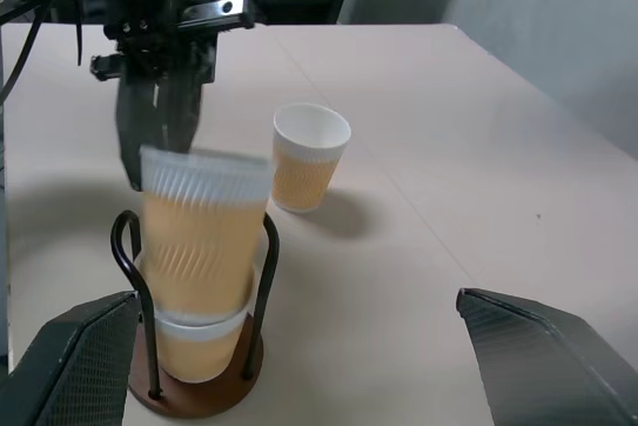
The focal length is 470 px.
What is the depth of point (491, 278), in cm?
45.0
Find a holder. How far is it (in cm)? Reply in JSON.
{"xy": [172, 398], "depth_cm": 31.1}
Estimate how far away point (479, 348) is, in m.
0.094
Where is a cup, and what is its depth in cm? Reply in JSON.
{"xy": [297, 150], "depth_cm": 40.5}
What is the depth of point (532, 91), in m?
0.806
